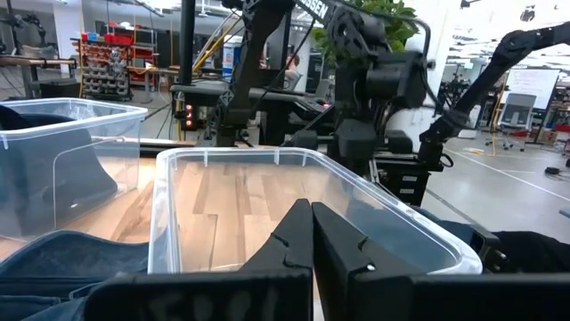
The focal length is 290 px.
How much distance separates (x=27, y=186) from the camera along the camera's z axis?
389 millimetres

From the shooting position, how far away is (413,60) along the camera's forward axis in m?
0.39

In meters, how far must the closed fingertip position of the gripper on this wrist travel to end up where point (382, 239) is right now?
0.13

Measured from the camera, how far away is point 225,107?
704 mm

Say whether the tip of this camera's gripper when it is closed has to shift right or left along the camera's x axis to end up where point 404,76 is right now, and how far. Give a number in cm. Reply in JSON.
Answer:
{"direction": "right", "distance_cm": 15.2}

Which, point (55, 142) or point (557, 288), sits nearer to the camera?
point (557, 288)

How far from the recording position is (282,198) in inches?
12.85

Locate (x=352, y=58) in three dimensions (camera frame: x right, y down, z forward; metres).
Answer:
(0.095, -0.155, 0.424)

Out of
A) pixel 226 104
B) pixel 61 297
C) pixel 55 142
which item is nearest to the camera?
pixel 61 297

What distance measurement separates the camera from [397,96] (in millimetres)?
409

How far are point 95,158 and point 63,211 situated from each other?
0.306 feet

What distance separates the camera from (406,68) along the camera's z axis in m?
0.40

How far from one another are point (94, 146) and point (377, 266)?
52.4 cm

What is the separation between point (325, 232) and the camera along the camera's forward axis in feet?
0.26

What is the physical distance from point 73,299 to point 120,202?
0.857 ft

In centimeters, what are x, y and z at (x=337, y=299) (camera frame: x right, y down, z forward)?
(1.2, 3.3, 7.0)

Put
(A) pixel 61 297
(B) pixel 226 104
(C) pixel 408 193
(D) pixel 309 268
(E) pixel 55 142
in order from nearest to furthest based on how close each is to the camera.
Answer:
(D) pixel 309 268
(A) pixel 61 297
(E) pixel 55 142
(B) pixel 226 104
(C) pixel 408 193

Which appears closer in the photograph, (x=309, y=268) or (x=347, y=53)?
(x=309, y=268)

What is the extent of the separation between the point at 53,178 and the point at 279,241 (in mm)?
468

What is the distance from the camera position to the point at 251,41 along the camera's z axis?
609mm

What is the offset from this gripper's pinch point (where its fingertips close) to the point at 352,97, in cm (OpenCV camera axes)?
(9.0, -12.1, 33.8)

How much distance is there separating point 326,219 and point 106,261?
351 millimetres

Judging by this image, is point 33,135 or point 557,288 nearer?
point 557,288

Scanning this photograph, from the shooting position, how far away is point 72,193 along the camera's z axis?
43.4cm

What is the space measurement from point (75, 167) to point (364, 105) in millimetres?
452

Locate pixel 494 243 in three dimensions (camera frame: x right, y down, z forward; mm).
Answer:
(331, 128, 455)

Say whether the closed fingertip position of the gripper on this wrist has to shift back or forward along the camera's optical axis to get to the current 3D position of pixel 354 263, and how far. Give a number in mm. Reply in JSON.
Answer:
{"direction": "back", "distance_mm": 47}
